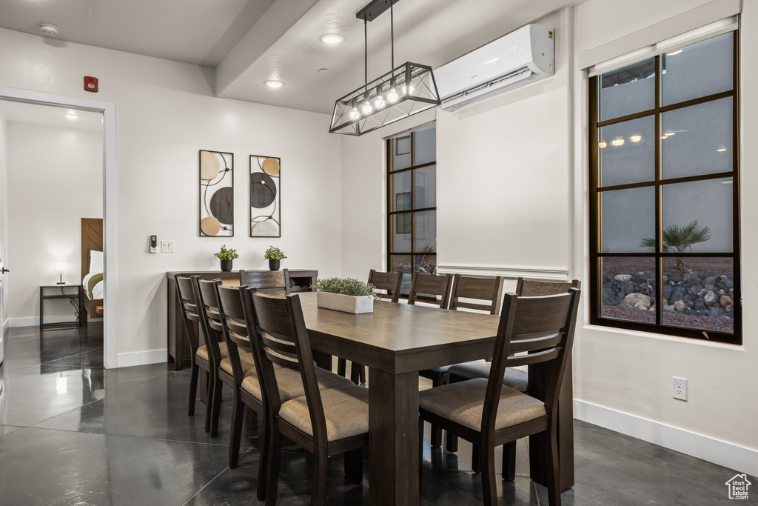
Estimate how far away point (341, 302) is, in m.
2.461
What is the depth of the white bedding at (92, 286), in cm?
586.7
